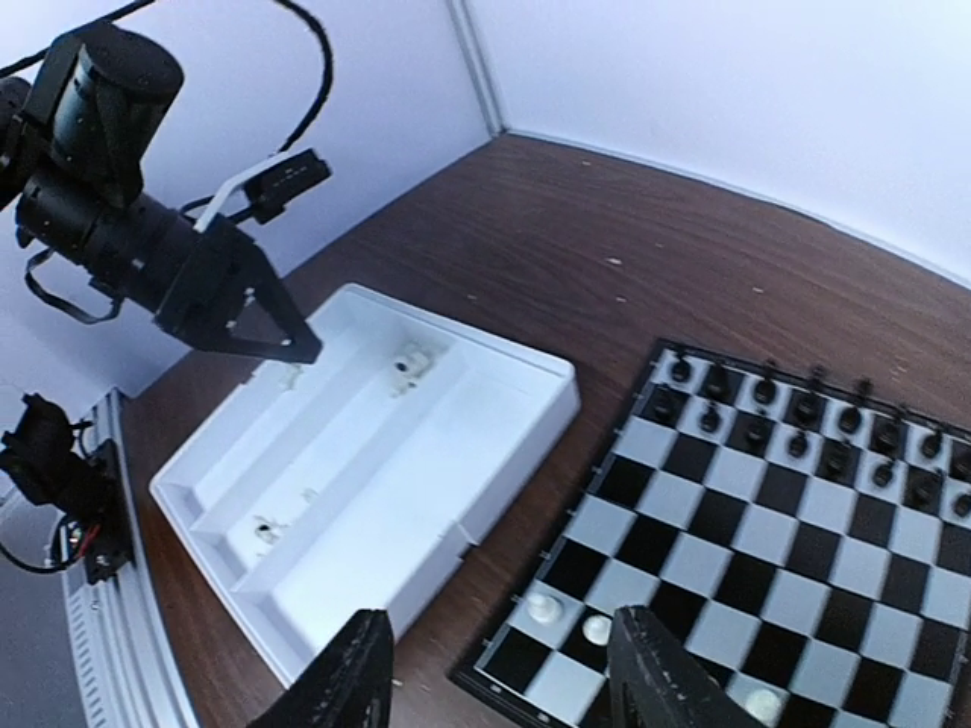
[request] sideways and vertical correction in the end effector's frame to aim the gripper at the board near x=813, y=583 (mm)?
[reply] Right 176mm; down 118mm
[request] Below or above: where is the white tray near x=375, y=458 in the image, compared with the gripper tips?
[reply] Above
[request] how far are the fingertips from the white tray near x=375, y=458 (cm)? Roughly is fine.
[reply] 30cm
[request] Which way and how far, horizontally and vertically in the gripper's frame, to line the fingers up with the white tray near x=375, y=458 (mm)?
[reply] Left 91mm; down 132mm
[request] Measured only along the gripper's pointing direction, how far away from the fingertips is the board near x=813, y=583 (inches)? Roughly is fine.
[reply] 4in
